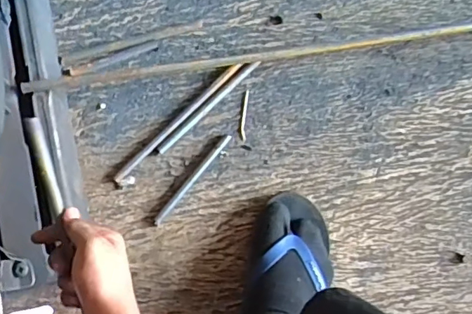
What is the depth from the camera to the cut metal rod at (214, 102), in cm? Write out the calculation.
Opposite edges: (158, 153), (256, 61)
Real size across the view ≈ 18.3 cm
Size in the image = √((256 − 158)² + (153 − 61)²) = 134 px
Focal length ≈ 510 px
Distance = focal length × real size ÷ size in the image = 510 × 18.3 ÷ 134 = 69.6 cm
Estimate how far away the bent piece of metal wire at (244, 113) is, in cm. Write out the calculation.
Opposite edges: (246, 89), (243, 142)
Real size across the view ≈ 7.3 cm
Size in the image = √((246 − 243)² + (142 − 89)²) = 53 px
Distance = focal length × real size ÷ size in the image = 510 × 7.3 ÷ 53 = 70.2 cm
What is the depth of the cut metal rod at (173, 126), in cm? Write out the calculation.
Opposite edges: (114, 183), (236, 64)
Real size across the view ≈ 23.0 cm
Size in the image = √((236 − 114)² + (183 − 64)²) = 170 px
Distance = focal length × real size ÷ size in the image = 510 × 23.0 ÷ 170 = 69.0 cm
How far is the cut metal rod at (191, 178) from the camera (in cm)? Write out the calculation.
Opposite edges: (229, 135), (154, 225)
Real size across the view ≈ 15.6 cm
Size in the image = √((229 − 154)² + (225 − 135)²) = 117 px
Distance = focal length × real size ÷ size in the image = 510 × 15.6 ÷ 117 = 68.0 cm
